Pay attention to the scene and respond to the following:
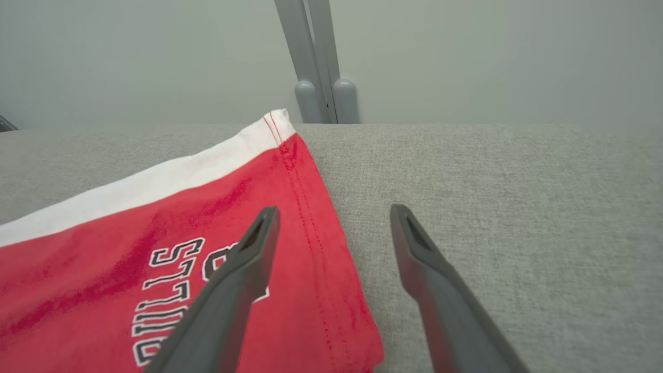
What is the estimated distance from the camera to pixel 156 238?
154 mm

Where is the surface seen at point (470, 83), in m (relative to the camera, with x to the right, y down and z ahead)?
(0.210, -0.155, 0.429)

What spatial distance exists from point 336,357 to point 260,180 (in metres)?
0.105

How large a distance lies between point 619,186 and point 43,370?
0.956 ft

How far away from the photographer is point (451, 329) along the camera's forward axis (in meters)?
0.063

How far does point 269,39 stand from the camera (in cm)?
43.8

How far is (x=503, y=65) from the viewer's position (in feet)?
1.308

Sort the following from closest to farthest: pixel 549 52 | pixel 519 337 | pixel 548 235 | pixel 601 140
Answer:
pixel 519 337 < pixel 548 235 < pixel 601 140 < pixel 549 52

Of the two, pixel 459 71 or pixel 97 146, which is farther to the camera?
pixel 459 71

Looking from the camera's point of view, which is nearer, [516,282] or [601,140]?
[516,282]

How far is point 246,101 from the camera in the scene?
1.792 ft

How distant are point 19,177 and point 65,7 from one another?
1.357 ft

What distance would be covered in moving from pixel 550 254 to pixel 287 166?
142 mm

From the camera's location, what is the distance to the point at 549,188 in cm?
15.4

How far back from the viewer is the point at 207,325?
61mm

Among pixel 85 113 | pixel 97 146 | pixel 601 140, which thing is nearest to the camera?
pixel 601 140

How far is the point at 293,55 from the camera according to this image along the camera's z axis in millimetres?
453

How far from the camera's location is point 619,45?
0.347m

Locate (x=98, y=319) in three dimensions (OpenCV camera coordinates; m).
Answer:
(-0.108, 0.062, 0.124)

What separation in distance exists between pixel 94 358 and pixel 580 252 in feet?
0.714

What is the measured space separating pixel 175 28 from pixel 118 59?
170 mm

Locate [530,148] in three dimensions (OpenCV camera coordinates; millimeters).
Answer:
(124, -24, 177)

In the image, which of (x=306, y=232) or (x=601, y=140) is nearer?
(x=306, y=232)
